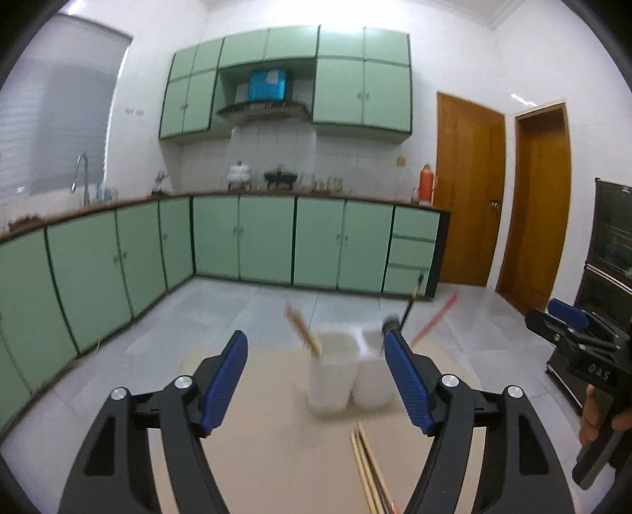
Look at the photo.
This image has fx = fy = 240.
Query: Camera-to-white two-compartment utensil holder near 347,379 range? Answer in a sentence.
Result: It's roughly 0.32 meters from the lens.
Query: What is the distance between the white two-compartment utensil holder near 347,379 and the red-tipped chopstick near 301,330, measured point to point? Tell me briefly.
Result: roughly 0.12 meters
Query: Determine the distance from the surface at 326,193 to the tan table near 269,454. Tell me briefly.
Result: Approximately 1.73 meters.
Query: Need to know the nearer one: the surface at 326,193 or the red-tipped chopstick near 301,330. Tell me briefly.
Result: The red-tipped chopstick near 301,330, it seems.
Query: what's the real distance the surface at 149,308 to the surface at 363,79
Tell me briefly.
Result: Roughly 2.41 meters.
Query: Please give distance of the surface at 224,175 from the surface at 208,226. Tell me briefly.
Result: Best guess: 0.71 meters.
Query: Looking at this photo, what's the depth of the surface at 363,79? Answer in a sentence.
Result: I'd say 1.47 meters.
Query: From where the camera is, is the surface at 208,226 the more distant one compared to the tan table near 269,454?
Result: yes
